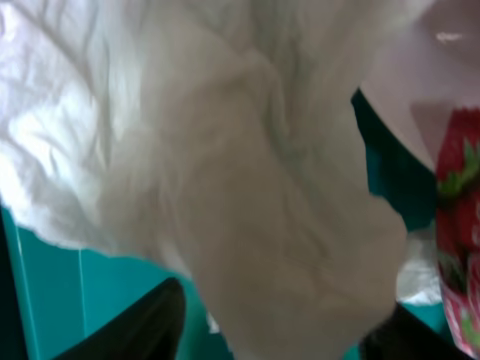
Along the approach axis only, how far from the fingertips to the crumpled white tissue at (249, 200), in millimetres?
7 mm
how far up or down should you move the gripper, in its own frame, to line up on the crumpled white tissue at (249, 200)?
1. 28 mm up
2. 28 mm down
1.
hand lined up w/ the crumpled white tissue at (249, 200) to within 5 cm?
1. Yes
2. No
1.
